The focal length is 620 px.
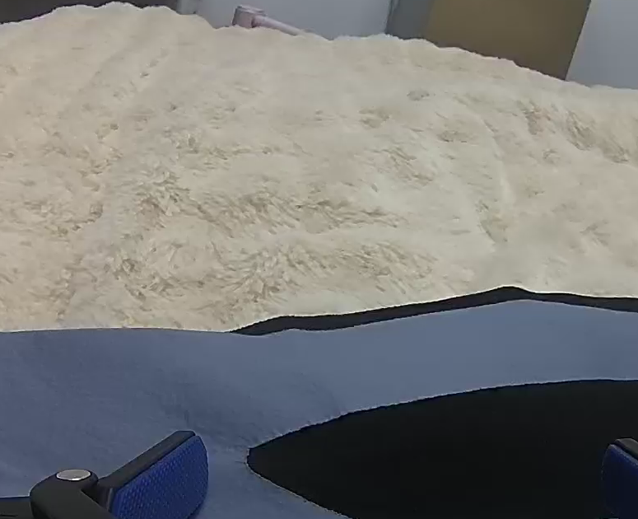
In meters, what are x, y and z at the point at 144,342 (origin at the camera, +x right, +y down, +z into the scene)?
(-0.057, 0.026, 0.195)

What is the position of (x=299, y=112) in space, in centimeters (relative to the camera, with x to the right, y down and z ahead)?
(-1.7, -11.3, 47.0)

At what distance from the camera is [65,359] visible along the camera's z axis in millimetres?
183

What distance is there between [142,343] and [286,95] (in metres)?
0.359

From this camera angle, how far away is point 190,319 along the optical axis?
24.2 centimetres

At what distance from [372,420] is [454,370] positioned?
1.72 inches

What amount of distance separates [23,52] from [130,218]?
14.16 inches

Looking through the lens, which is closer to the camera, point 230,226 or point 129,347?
point 129,347

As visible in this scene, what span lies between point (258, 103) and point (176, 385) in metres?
0.329

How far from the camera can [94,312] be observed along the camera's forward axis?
0.231 metres

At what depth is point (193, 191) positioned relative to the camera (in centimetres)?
33.3

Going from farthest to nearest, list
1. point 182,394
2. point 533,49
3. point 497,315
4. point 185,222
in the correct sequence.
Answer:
1. point 533,49
2. point 185,222
3. point 497,315
4. point 182,394

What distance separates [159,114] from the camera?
421 mm

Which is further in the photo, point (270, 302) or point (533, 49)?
point (533, 49)

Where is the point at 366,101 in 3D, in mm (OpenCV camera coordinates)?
(39, -135, 521)

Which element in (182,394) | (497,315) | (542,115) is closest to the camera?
(182,394)

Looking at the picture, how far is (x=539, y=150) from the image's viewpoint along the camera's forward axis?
0.533 metres

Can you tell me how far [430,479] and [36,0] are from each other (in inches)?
66.70

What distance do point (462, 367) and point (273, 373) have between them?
0.066 metres

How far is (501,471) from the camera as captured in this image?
0.165m

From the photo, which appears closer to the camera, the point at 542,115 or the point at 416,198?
the point at 416,198

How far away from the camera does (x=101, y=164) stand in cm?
35.0

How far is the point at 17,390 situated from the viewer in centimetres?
17.0
